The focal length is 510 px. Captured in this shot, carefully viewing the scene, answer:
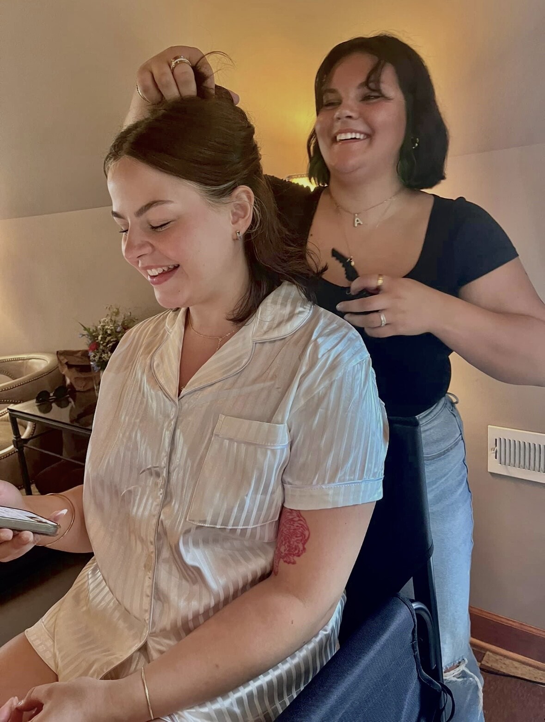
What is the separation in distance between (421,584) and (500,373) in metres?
0.43

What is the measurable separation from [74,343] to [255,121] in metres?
1.48

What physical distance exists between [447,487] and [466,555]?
6.1 inches

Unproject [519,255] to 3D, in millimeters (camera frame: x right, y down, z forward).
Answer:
(464, -199, 964)

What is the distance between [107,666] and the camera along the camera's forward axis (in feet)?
2.58

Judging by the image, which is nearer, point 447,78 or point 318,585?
point 318,585

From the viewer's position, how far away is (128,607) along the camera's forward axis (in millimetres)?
829

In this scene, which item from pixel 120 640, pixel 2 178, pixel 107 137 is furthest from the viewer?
pixel 2 178

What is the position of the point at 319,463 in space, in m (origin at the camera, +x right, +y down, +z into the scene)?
(0.07, 0.15, 0.73)

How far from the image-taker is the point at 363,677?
62cm

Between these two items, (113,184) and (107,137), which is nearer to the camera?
(113,184)

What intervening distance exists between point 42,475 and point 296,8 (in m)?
1.94

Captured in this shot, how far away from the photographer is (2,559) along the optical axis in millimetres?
811

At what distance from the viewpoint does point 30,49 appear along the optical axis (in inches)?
62.5

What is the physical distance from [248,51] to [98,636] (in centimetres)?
130

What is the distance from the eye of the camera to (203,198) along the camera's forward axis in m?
0.82

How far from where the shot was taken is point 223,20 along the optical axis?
4.26ft

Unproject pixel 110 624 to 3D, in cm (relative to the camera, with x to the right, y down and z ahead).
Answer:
(-26, 43, 84)

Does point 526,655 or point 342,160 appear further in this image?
point 526,655

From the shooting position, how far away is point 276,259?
0.92 m

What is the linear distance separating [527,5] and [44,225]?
6.43 feet

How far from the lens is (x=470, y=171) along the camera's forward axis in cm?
100

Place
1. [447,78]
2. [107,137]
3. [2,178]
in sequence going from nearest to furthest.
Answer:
[447,78] < [107,137] < [2,178]
